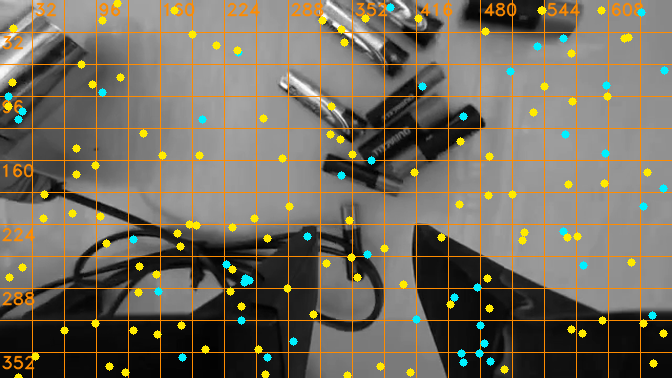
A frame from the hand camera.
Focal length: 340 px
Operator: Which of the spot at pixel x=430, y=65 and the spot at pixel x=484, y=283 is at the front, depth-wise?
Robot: the spot at pixel x=484, y=283
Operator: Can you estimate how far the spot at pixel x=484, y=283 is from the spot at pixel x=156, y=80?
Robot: 20.9 cm
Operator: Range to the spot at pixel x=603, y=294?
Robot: 17.6 cm
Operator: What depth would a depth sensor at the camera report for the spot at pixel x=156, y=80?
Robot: 20.2 cm
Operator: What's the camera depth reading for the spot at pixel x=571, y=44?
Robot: 16.1 cm
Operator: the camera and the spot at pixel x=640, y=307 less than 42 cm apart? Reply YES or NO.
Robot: YES
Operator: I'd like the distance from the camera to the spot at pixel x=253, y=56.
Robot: 19.0 cm
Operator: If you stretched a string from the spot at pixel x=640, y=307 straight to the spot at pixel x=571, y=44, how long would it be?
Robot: 13.8 cm
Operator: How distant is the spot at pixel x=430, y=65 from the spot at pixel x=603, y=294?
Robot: 14.8 cm
